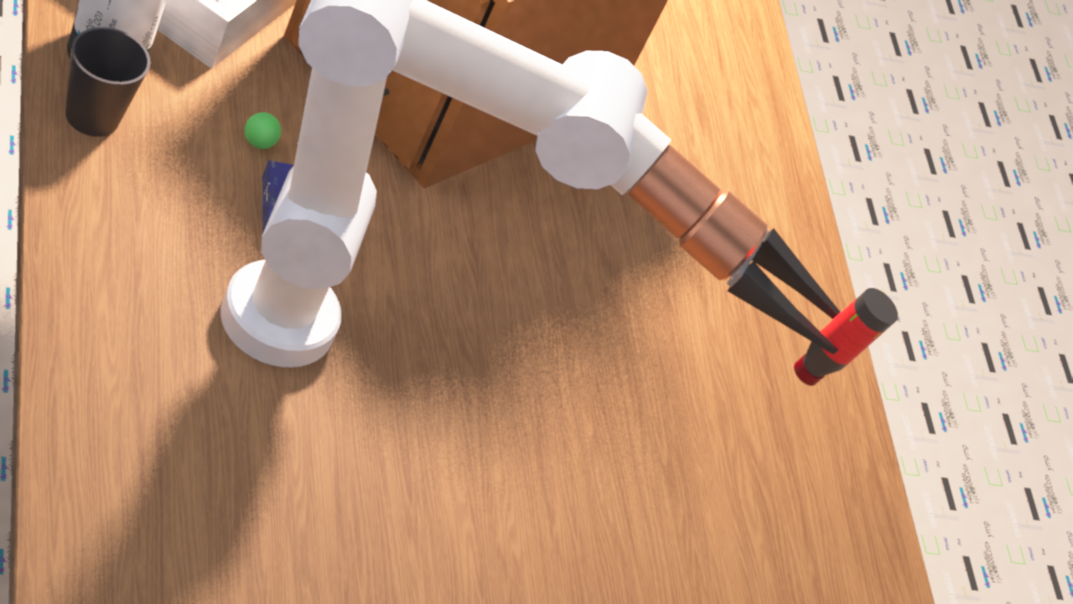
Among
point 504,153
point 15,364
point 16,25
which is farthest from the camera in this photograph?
point 16,25

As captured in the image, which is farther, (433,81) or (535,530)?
(535,530)

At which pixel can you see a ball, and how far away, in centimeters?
(262, 130), 272.3 centimeters

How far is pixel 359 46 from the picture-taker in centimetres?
225.4

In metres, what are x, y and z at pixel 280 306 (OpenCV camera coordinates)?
(-0.259, 0.005, 2.526)

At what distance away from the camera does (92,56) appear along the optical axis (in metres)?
2.672

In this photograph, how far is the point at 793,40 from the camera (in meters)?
4.773

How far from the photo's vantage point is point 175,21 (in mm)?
2797

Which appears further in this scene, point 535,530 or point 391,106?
point 391,106

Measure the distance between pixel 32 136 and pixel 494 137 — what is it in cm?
51.8

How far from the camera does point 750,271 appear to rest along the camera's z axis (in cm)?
240.3

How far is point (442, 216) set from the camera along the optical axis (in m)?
2.780

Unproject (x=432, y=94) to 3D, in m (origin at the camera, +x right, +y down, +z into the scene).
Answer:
(-0.112, -0.225, 2.715)

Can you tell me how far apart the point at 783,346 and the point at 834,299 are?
119mm

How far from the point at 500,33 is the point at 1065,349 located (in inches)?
82.72

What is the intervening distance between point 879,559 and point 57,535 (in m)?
0.882

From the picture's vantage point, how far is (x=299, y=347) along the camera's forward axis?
8.332 ft

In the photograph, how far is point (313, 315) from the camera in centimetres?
255.2
